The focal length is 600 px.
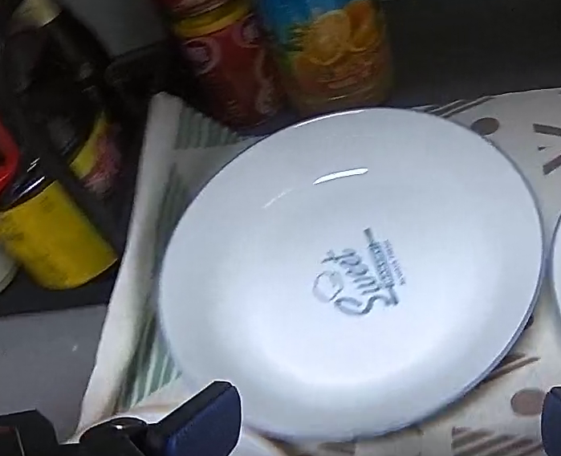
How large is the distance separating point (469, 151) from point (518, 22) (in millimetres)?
148

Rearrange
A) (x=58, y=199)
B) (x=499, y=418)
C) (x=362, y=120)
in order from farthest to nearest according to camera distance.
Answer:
(x=362, y=120), (x=58, y=199), (x=499, y=418)

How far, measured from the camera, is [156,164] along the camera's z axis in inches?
13.83

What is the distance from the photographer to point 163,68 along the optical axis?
40.6 centimetres

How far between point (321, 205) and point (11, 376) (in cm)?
23.8

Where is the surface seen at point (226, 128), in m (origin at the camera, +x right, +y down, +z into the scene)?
(-0.040, -0.071, 0.430)

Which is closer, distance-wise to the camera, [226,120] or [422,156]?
[422,156]

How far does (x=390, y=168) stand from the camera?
0.336 metres

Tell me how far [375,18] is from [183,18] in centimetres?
12.4

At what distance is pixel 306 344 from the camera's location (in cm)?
30.6

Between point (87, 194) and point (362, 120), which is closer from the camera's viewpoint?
point (87, 194)

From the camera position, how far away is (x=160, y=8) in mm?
379

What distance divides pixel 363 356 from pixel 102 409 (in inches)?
5.62

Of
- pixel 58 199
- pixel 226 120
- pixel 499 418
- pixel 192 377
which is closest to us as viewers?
pixel 499 418

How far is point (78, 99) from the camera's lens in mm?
331

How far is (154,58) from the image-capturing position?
419 millimetres

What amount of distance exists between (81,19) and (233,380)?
0.830ft

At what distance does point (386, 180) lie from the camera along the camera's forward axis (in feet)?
1.102

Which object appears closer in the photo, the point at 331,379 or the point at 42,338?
the point at 331,379

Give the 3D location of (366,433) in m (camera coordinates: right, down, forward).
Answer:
(0.036, 0.090, 0.250)

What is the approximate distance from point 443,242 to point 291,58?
15.3cm

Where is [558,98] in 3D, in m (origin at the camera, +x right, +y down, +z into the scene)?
(0.175, -0.085, 0.347)

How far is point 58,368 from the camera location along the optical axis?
36.0 centimetres
